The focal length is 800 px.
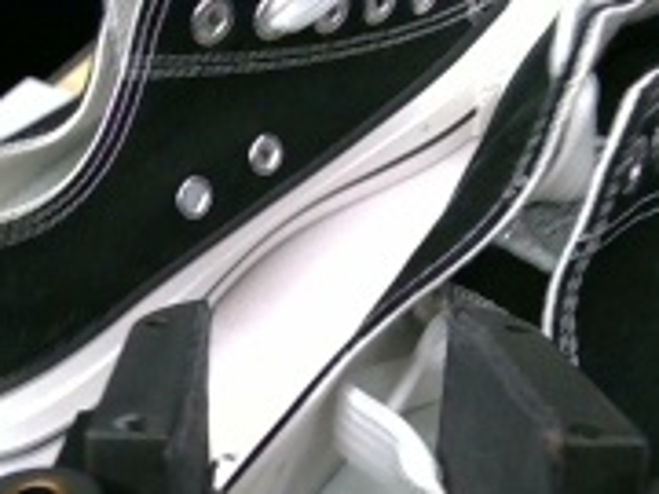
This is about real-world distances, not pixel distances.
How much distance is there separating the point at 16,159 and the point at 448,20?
11.7cm

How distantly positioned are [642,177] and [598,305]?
0.030 metres

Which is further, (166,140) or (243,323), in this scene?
(243,323)

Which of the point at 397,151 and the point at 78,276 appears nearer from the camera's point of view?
the point at 78,276

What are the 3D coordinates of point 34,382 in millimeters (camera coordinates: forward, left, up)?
(162, 62, -29)

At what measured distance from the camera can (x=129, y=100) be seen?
0.170 meters

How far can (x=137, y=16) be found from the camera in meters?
0.168

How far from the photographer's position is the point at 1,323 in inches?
6.05

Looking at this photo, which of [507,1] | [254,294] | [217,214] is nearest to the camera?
[217,214]

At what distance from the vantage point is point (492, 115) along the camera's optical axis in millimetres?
234

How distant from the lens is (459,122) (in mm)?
229

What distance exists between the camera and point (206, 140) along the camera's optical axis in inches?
7.10

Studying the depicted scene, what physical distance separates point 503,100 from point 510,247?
0.038m

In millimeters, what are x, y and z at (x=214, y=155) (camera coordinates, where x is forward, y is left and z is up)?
(182, 27, 21)

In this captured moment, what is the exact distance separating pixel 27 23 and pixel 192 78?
1.038m

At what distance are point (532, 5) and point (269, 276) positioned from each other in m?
0.109

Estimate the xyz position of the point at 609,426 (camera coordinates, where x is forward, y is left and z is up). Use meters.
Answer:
(0.072, -0.025, -0.016)

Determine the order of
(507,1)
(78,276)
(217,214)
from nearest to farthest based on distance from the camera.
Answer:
(78,276) < (217,214) < (507,1)

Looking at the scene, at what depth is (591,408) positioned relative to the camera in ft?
0.249

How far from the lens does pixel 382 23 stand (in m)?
0.206

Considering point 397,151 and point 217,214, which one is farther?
point 397,151

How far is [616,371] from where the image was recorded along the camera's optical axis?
0.592 ft

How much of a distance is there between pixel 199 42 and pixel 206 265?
5.1 centimetres
